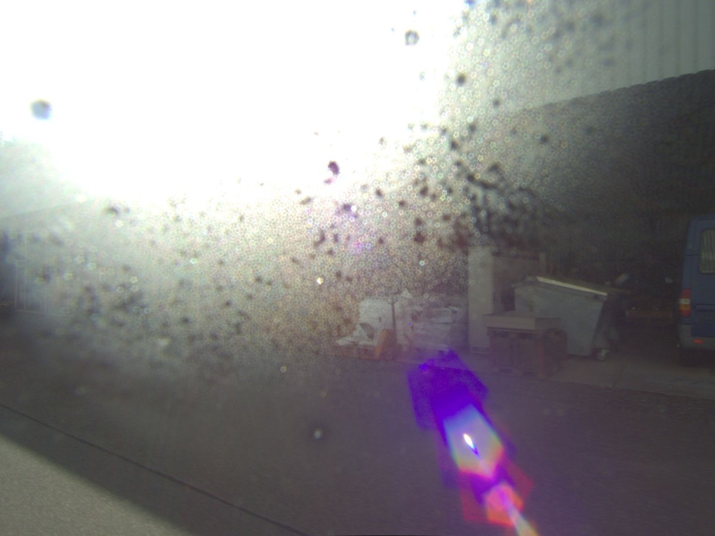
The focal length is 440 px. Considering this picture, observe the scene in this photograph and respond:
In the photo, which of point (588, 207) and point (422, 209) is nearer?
point (588, 207)

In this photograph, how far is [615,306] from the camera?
7.73 m

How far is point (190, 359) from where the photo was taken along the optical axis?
26.0ft

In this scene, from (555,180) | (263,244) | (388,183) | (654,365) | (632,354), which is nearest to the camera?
(654,365)

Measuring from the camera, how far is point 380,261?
990 centimetres

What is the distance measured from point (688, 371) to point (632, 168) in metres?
8.50

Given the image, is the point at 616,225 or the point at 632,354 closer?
the point at 632,354

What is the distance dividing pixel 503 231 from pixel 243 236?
61.3ft

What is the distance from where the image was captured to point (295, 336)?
30.5 feet

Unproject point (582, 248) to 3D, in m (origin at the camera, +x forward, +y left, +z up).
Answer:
(18.85, -9.94, 0.84)

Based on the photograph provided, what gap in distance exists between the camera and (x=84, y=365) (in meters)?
7.56

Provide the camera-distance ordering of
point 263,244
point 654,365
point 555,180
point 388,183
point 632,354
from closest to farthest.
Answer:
point 654,365 < point 632,354 < point 555,180 < point 388,183 < point 263,244

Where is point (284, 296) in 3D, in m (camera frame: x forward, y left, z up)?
(10.68, 1.74, -0.67)

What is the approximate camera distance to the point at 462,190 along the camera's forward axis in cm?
1627

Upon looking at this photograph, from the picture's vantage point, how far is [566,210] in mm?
18366

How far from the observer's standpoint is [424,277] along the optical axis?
11.5 meters

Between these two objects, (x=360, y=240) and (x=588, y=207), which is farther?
(x=588, y=207)

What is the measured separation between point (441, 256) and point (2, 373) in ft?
31.5

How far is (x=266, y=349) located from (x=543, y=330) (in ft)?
17.1

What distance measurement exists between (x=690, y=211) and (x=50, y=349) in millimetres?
20922

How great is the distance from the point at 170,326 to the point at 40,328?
3856 millimetres

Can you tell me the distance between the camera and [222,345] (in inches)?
368

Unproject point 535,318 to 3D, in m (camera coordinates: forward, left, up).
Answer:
(7.11, -2.96, -0.81)
